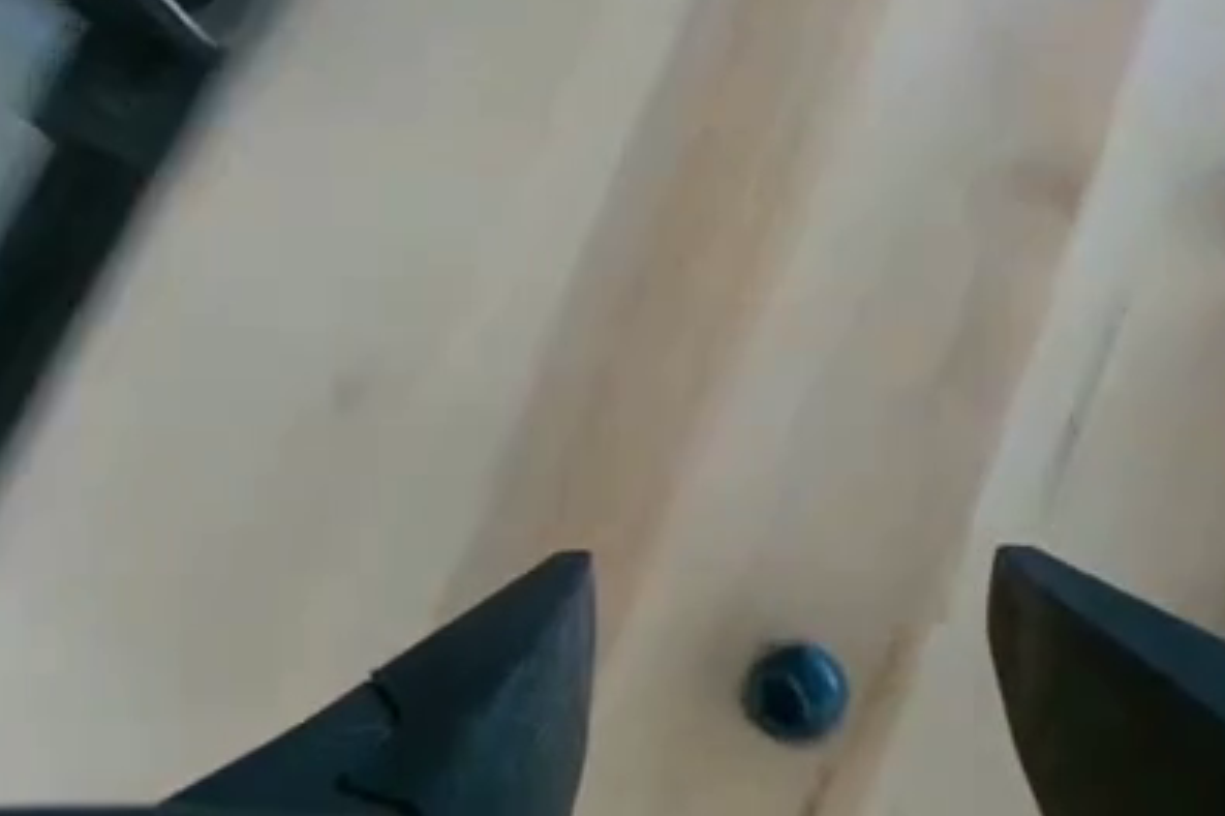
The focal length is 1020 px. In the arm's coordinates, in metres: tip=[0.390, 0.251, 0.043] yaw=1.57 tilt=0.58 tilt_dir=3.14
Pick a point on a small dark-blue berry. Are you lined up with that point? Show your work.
Small dark-blue berry: pixel (798, 687)
Going straight down, the gripper lands at: (785, 622)
Gap right in the picture: about 0.002 m
Gap up in the picture: about -0.009 m
Picture right, in the arm's axes = (cos(yaw), sin(yaw)) = (cos(1.57), sin(1.57)) = (0.001, 1.000)
Picture up, in the arm's axes = (-sin(yaw), cos(yaw)) = (-1.000, 0.001)
Move = gap right * picture right + gap up * picture up = 0.002 * (0.001, 1.000) + (-0.009) * (-1.000, 0.001) = (0.009, 0.002) m
Goal = tip + move = (0.390, 0.251) + (0.009, 0.002) = (0.399, 0.253) m
Distance to move = sqrt(0.009^2 + 0.002^2) = 0.009 m
Lined up (within 0.02 m)? 0.009 < 0.02, so yes
